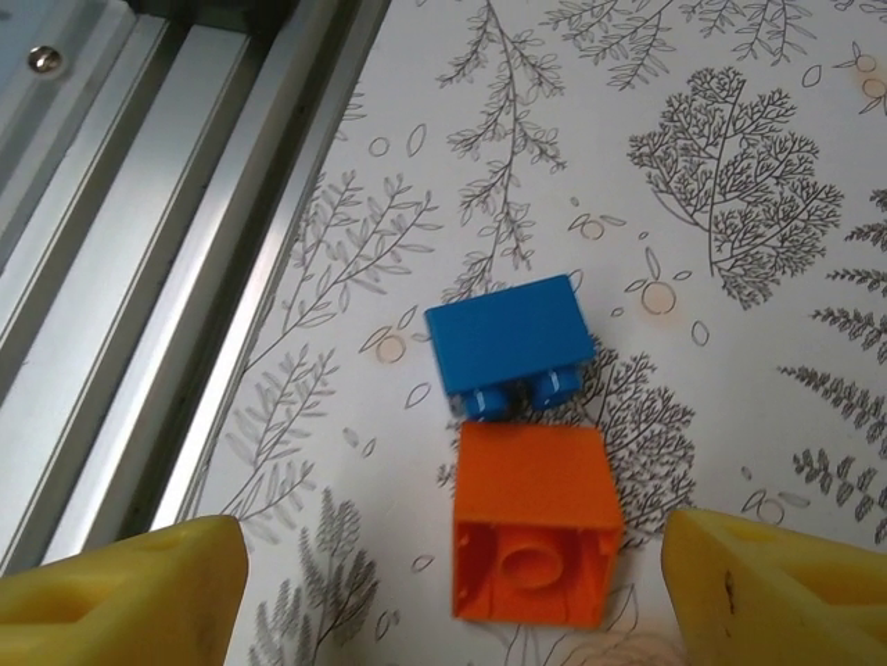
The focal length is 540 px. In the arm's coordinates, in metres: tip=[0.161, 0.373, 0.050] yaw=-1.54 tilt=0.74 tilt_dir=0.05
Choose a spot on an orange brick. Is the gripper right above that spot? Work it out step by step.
Orange brick: pixel (539, 539)
Spot straight below the gripper: (454, 535)
Offset right in the picture ~ 0.017 m
Offset up in the picture ~ -0.001 m
Picture right, in the arm's axes = (cos(yaw), sin(yaw)) = (cos(-1.54), sin(-1.54)) = (0.031, -1.000)
Picture up, in the arm's axes = (-sin(yaw), cos(yaw)) = (1.000, 0.031)
Move = offset right * picture right + offset up * picture up = 0.017 * (0.031, -1.000) + (-0.001) * (1.000, 0.031) = (0.000, -0.017) m
New position = tip + move = (0.161, 0.373) + (0.000, -0.017) = (0.161, 0.356) m
Length of the move = sqrt(0.000**2 + (-0.017)**2) = 0.017 m
Lined up (within 0.02 m)? 0.017 < 0.02, so yes
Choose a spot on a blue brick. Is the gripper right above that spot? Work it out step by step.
Blue brick: pixel (506, 337)
Spot straight below the gripper: (454, 535)
Offset right in the picture ~ 0.011 m
Offset up in the picture ~ 0.038 m
Picture right, in the arm's axes = (cos(yaw), sin(yaw)) = (cos(-1.54), sin(-1.54)) = (0.031, -1.000)
Picture up, in the arm's axes = (-sin(yaw), cos(yaw)) = (1.000, 0.031)
Move = offset right * picture right + offset up * picture up = 0.011 * (0.031, -1.000) + 0.038 * (1.000, 0.031) = (0.038, -0.010) m
New position = tip + move = (0.161, 0.373) + (0.038, -0.010) = (0.199, 0.363) m
Length of the move = sqrt(0.038**2 + (-0.010)**2) = 0.039 m
Lined up (within 0.02 m)? 0.039 >= 0.02, so no
